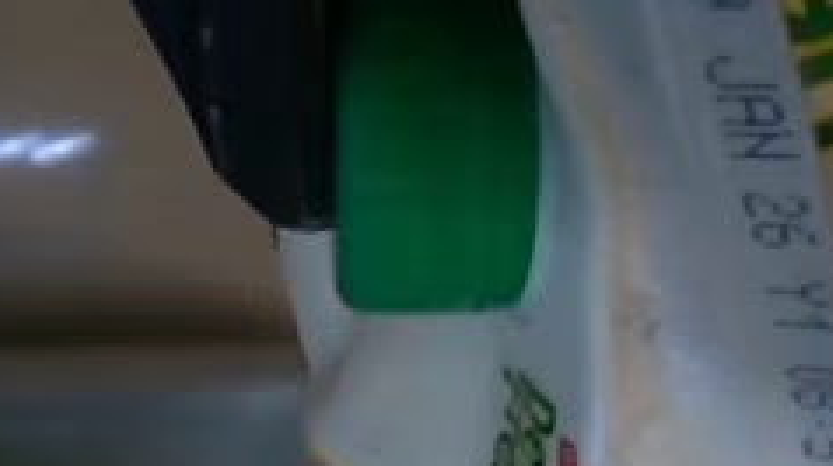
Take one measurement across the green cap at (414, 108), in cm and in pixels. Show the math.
Actual span ≈ 1.1 cm
Opposite edges: (335, 110), (538, 106)
Span in pixels = √((538 - 335)² + (110 - 106)²) = 203 px
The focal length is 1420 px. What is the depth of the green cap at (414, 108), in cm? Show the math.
Depth = focal length × actual span / span in pixels = 1420 × 1.1 / 203 = 7.7 cm
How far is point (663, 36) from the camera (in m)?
0.070
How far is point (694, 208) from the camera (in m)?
0.073
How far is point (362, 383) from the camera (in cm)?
11.4
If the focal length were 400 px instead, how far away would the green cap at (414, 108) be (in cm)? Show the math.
Depth = focal length × actual span / span in pixels = 400 × 1.1 / 203 = 2.2 cm
